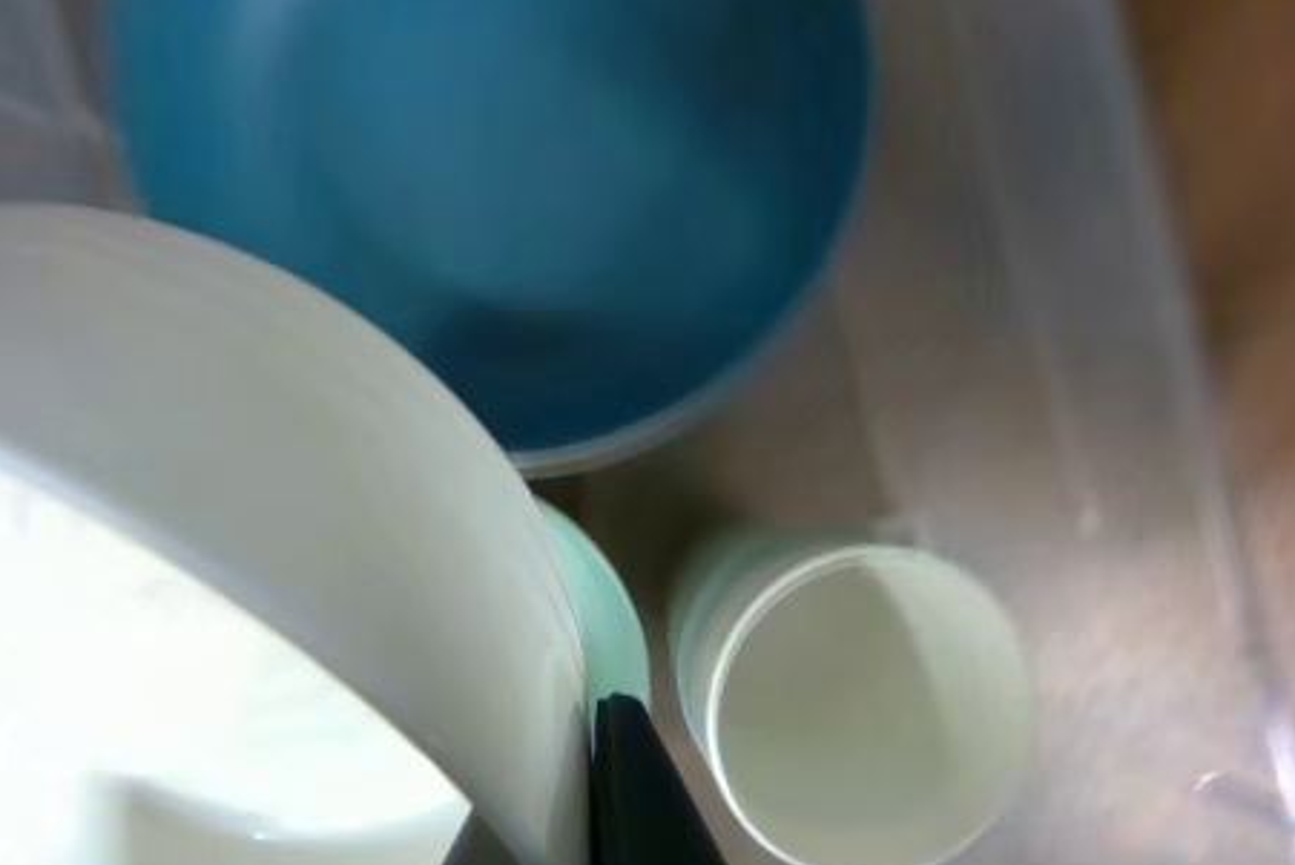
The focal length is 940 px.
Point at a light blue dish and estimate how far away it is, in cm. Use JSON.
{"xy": [498, 102], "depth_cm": 30.2}
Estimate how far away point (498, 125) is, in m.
0.30
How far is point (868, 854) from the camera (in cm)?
21.8
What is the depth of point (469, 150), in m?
0.30
